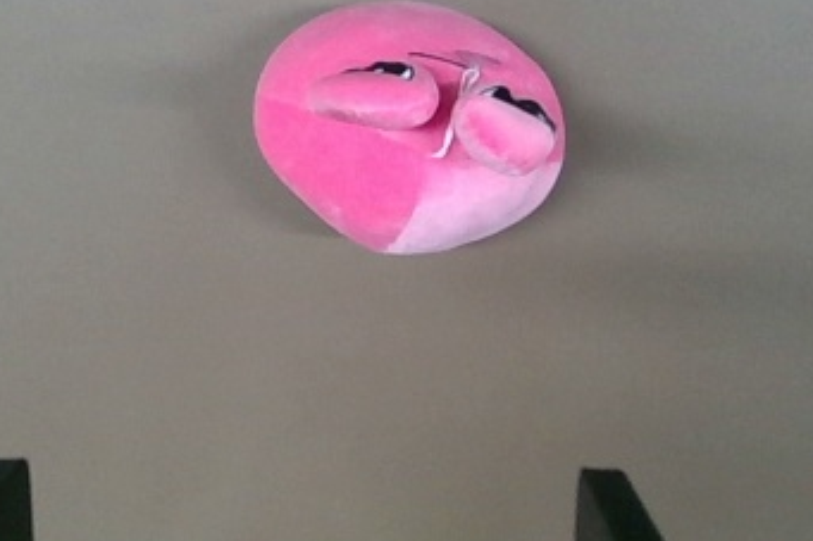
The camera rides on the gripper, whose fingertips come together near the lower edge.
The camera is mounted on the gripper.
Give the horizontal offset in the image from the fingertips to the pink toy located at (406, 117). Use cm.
3.1 centimeters to the right to line up with the pink toy located at (406, 117).
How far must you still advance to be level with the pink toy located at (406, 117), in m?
Approx. 0.285 meters.
